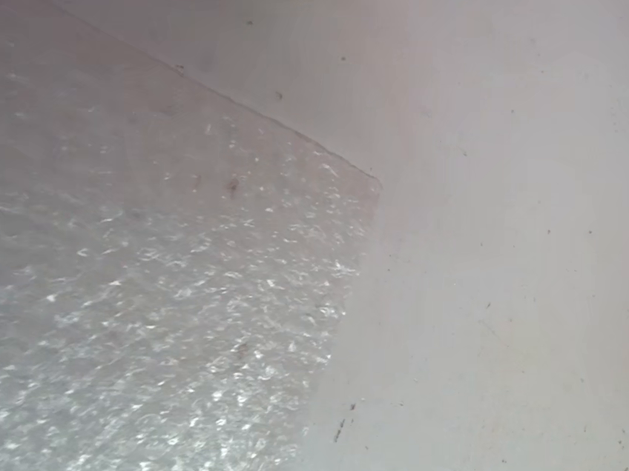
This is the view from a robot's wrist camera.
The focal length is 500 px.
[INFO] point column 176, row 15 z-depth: 21 centimeters
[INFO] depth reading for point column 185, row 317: 21 centimeters
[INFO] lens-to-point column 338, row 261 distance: 22 centimeters
